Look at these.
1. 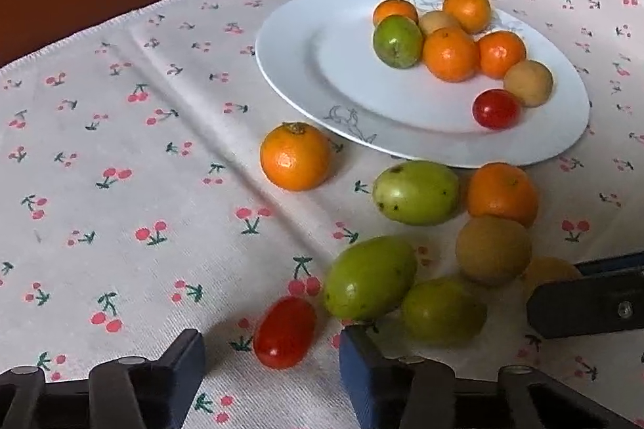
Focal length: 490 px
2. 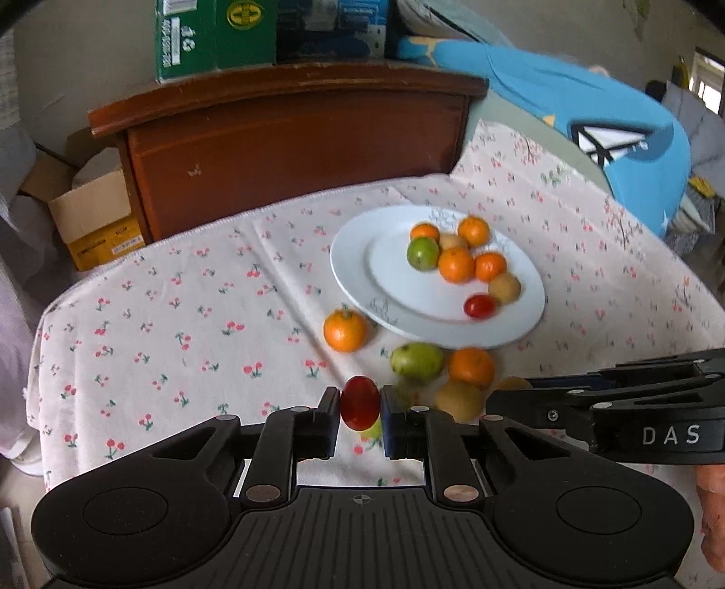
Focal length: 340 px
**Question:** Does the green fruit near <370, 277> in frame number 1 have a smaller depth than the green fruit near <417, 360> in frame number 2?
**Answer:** Yep

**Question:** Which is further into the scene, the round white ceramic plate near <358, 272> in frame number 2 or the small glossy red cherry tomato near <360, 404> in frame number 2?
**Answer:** The round white ceramic plate

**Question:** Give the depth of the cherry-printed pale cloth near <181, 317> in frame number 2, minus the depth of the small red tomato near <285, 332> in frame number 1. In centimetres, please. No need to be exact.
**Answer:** 9 centimetres

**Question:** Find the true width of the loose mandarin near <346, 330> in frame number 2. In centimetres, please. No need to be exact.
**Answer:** 3 centimetres

